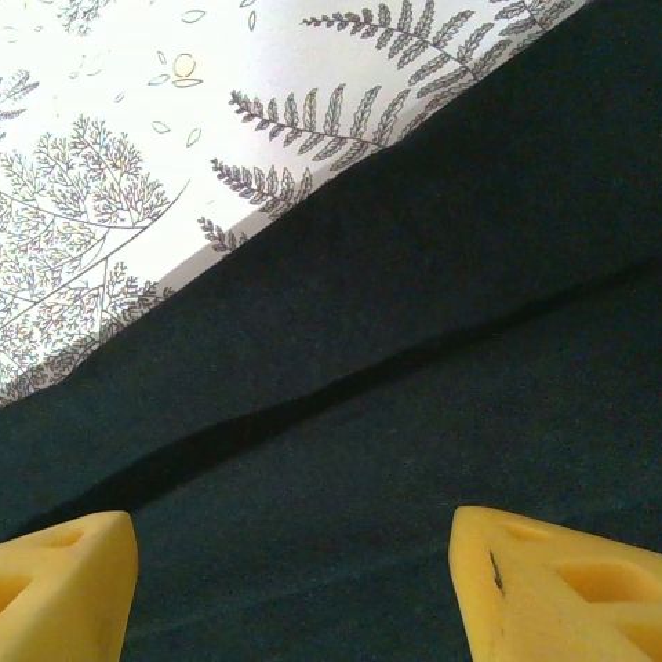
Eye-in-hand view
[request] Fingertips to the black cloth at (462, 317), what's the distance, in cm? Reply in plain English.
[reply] The gap from the gripper tips to the black cloth at (462, 317) is around 7.4 centimetres.
